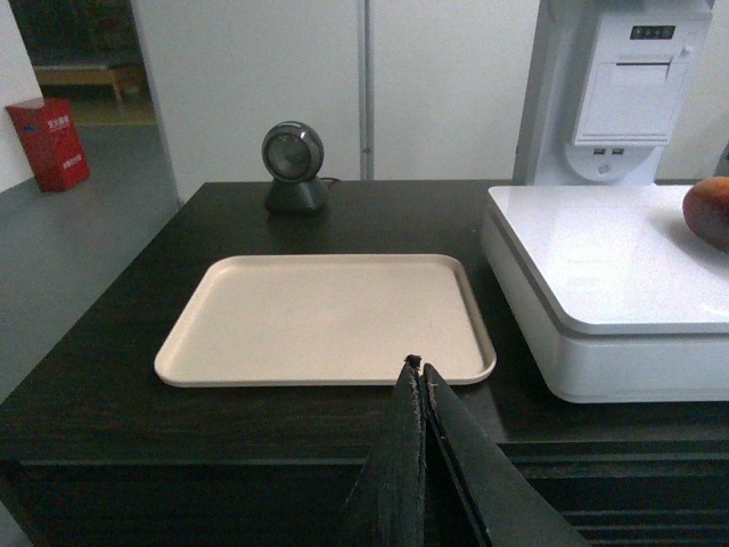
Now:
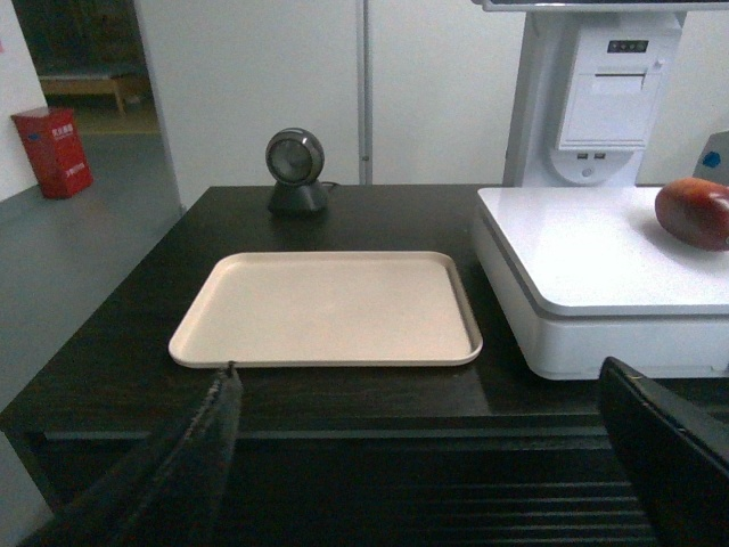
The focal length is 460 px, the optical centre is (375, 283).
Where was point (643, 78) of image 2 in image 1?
[667, 66]
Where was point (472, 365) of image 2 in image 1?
[484, 383]
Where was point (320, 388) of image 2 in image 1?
[319, 409]
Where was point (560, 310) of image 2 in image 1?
[586, 328]
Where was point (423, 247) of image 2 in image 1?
[429, 250]
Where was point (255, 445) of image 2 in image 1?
[248, 474]
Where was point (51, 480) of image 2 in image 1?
[27, 509]
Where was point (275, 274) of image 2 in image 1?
[271, 279]
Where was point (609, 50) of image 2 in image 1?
[632, 37]
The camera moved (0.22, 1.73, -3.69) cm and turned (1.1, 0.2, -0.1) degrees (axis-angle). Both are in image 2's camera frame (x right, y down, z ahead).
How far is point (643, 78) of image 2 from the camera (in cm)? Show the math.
In image 1: (667, 66)
Lens distortion: small
Corrected for the turn = (667, 66) rotated by (-1.1, -0.2, 0.1) degrees = (663, 78)
Shift in x = 663 − 643 = 20 px
Pixels from centre = 663 − 375 = 288 px
Depth = (focal length × move right − pixels from centre × move ahead) ÷ shift = (460 × 0.22 − 288 × (-3.69)) ÷ 20 = (101.2 − (-1062.72)) ÷ 20 = 1163.92 ÷ 20 = 58.2 cm
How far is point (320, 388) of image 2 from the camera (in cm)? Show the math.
In image 1: (319, 409)
Lens distortion: small
Corrected for the turn = (319, 409) rotated by (-1.1, -0.2, 0.1) degrees = (317, 419)
Shift in y = 419 − 388 = 31 px
Pixels from centre = 419 − 283 = 136 px
Depth = (focal length × move down − pixels from centre × move ahead) ÷ shift = (460 × 1.73 − 136 × (-3.69)) ÷ 31 = (795.8 − (-501.84)) ÷ 31 = 1297.64 ÷ 31 = 41.9 cm
